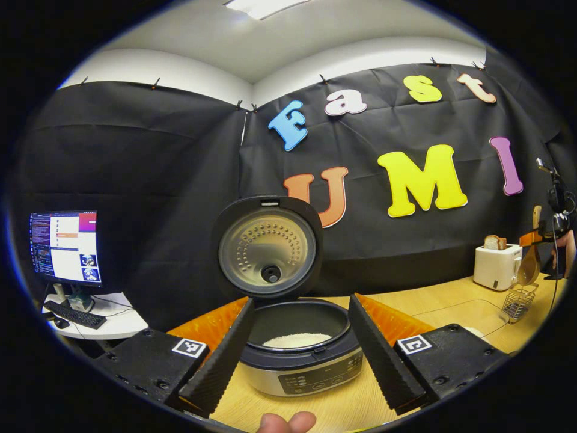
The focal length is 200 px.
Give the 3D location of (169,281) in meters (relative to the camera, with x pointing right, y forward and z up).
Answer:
(-0.551, 0.707, -0.333)

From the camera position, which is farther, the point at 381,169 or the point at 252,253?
the point at 381,169

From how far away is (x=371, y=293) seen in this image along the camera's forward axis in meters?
0.643

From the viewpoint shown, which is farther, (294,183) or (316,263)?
(294,183)

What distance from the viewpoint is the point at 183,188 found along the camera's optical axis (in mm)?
823

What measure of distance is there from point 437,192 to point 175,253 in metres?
1.113

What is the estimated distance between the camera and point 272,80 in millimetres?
1477

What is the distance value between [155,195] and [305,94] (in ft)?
3.243

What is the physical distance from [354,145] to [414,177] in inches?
11.65

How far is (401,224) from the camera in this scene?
600 millimetres

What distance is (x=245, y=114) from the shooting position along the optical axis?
3.606ft

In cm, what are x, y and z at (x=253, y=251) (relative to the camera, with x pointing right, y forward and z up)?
(-6.4, 34.0, -7.1)

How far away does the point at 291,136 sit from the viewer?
91.3 centimetres

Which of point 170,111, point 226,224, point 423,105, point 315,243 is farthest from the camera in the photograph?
point 170,111

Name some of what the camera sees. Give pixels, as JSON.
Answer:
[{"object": "wire chopstick holder", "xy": [518, 300]}, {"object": "rice cooker", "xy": [305, 370]}, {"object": "wooden spoon", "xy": [528, 267]}, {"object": "white toaster", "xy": [497, 265]}, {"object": "monitor", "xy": [64, 246]}]

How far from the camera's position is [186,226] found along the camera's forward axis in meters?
0.811

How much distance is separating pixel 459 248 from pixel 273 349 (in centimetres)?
69.1

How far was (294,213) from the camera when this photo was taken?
33.2 cm
